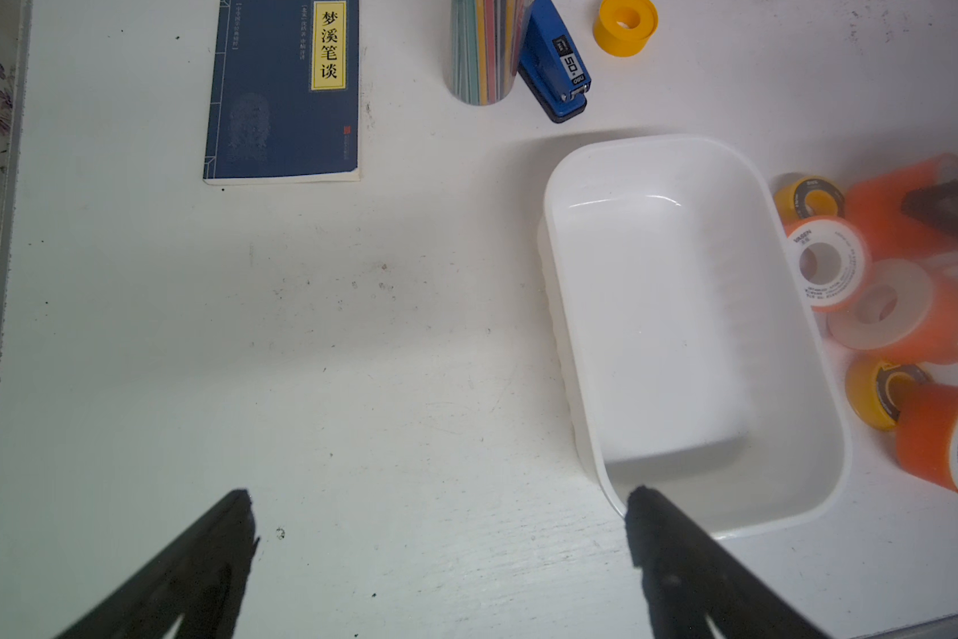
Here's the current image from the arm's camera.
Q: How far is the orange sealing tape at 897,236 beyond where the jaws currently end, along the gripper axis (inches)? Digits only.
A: 8.6
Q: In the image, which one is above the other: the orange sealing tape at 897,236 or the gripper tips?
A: the orange sealing tape at 897,236
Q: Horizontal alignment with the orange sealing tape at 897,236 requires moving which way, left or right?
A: right
